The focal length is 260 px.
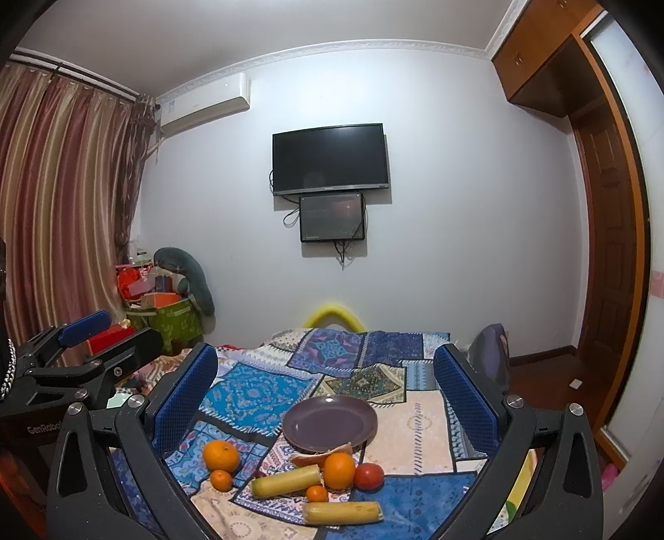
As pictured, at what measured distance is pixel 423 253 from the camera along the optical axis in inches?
59.37

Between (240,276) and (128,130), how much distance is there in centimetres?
165.8

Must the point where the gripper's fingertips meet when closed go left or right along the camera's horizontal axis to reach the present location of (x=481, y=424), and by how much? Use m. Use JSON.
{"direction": "right", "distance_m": 0.055}

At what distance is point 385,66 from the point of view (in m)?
1.366

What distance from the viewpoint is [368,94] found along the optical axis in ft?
4.673

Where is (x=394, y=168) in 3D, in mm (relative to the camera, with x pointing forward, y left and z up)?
(1475, -438, 669)

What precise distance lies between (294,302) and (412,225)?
0.908 meters

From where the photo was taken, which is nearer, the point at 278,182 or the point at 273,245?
the point at 278,182

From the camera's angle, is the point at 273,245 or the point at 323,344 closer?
the point at 323,344

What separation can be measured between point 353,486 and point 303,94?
2.023 meters

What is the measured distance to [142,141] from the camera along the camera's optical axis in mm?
1617

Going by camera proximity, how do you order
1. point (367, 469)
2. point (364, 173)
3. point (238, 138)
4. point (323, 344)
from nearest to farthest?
point (367, 469), point (323, 344), point (364, 173), point (238, 138)

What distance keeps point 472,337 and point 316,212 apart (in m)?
1.329

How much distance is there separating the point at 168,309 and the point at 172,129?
59.53 inches

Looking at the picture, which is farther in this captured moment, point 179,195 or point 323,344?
point 179,195

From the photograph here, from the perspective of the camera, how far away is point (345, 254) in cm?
159.5

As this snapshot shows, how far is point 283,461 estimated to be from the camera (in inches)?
14.25

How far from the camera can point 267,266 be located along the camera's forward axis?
1.686 metres

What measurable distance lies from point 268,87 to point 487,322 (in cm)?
231.8

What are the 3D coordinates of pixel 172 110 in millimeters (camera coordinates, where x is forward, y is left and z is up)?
(1533, 1267, 1373)

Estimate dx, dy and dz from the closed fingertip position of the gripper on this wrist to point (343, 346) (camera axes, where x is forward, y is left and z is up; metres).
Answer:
(0.724, -0.065, -0.204)

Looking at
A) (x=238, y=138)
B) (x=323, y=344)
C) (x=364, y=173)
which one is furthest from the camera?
(x=238, y=138)

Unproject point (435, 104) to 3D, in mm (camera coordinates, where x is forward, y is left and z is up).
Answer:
(1357, -767, 1172)

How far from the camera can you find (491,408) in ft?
0.214

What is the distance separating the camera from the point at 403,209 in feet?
4.916

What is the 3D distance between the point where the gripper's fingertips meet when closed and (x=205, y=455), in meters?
0.384

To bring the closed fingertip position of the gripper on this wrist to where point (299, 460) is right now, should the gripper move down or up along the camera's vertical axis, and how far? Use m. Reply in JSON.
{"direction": "down", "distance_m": 0.263}
